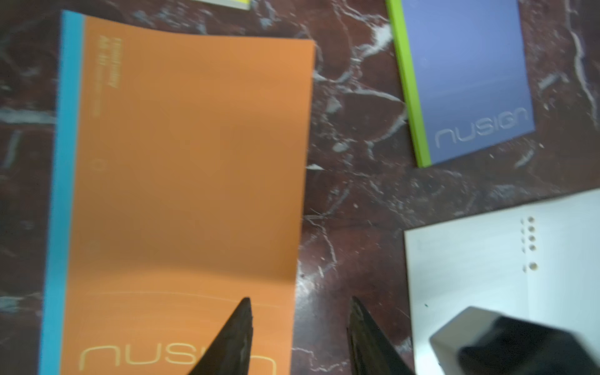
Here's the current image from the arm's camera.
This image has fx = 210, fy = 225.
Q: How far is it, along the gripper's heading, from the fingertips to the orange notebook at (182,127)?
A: 7.4 cm
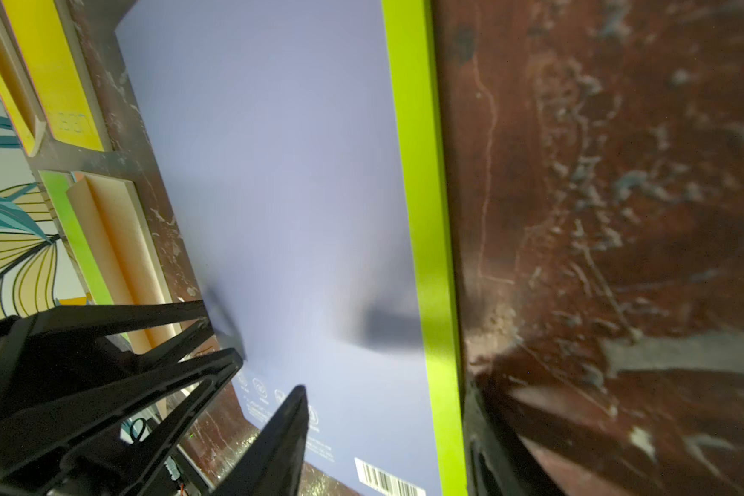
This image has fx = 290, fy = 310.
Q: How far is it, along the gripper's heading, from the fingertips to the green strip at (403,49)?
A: 2.0 cm
